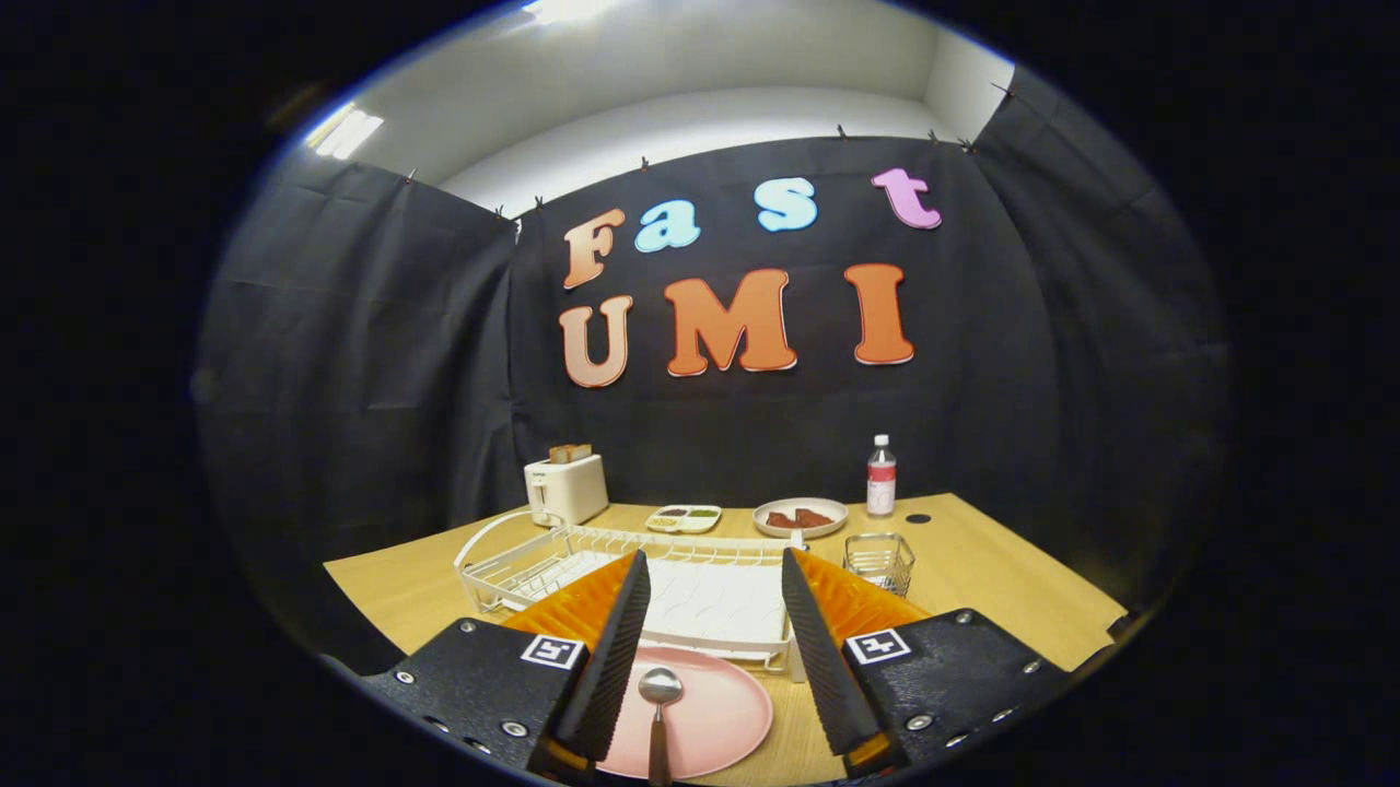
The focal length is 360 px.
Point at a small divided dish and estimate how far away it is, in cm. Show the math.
Pixel: (683, 518)
Edges: (646, 519), (720, 519)
Span in the image = 720 − 646 = 74 px
Actual span ≈ 15.5 cm
Depth = focal length × actual span ÷ span in the image = 360 × 15.5 ÷ 74 = 75.4 cm
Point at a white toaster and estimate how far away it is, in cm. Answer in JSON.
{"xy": [564, 486], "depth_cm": 68.3}
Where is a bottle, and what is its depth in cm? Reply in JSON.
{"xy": [879, 477], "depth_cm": 62.5}
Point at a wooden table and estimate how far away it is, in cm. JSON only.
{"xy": [983, 580], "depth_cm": 29.7}
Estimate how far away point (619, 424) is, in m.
0.987
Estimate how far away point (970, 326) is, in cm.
72.2
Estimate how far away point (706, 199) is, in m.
0.941
